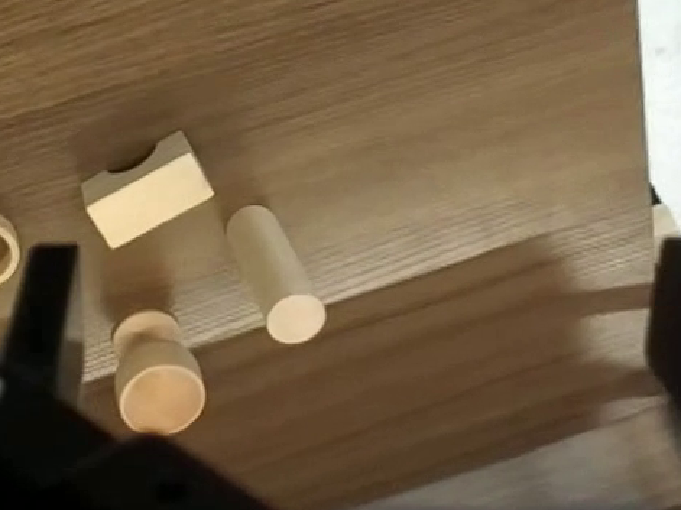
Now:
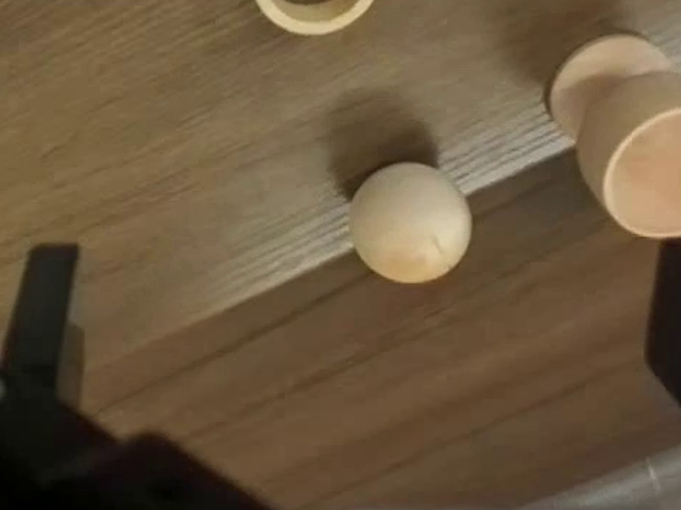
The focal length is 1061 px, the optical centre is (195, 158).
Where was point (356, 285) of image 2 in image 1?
out of view
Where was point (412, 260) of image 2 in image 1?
hidden
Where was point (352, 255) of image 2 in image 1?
out of view
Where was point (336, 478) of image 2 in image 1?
out of view
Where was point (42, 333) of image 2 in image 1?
on the gripper
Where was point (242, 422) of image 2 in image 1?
out of view
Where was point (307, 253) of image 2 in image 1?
out of view
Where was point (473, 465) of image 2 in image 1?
out of view
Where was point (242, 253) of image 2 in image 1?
out of view
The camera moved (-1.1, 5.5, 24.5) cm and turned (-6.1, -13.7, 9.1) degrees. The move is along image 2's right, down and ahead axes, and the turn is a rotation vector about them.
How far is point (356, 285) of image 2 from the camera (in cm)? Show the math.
Same point in image 1: out of view, so can't triangulate
Estimated depth ≈ 40.9 cm
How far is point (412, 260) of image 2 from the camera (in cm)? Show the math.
Same point in image 1: hidden, so can't triangulate
Estimated depth ≈ 35.5 cm
